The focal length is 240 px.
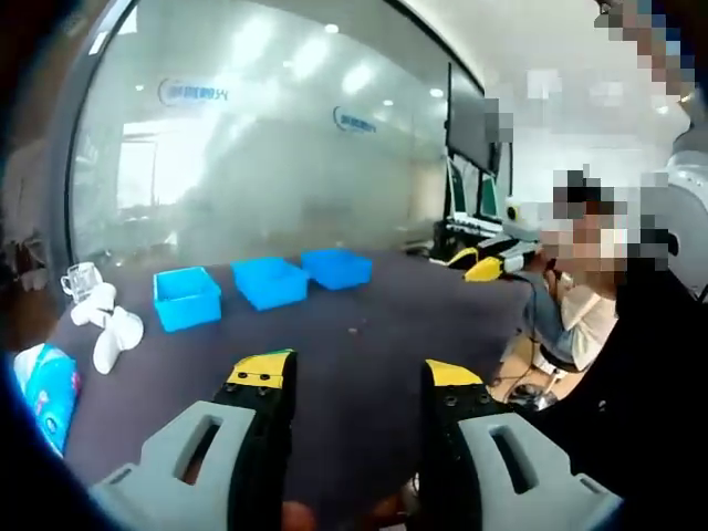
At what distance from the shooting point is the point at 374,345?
331mm

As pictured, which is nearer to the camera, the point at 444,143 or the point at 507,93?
the point at 444,143

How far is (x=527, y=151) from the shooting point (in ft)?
6.271

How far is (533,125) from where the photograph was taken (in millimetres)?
1755

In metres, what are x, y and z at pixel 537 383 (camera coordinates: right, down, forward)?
(1.105, 0.774, 0.997)

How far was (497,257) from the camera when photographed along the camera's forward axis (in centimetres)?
30.6

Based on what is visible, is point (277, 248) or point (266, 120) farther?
point (277, 248)

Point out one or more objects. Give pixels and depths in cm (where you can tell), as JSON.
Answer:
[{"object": "person", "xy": [620, 365]}, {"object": "dark table", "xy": [364, 365], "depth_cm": 28.4}, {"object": "clear glass cup", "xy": [77, 281]}, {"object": "blue-and-white packet", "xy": [49, 388]}, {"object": "frosted glass wall", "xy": [277, 144]}]

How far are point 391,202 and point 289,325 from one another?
84.5cm

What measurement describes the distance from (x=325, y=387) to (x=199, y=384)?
0.157 meters

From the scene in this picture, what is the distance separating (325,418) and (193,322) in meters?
0.266

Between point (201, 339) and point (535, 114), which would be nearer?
point (201, 339)

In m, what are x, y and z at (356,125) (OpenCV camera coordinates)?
(-0.015, -0.542, 0.837)

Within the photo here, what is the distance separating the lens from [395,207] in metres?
1.104

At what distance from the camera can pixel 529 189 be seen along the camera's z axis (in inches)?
78.60

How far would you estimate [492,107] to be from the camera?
934mm

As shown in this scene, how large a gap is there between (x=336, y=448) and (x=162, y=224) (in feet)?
2.256

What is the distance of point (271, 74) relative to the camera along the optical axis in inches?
21.84
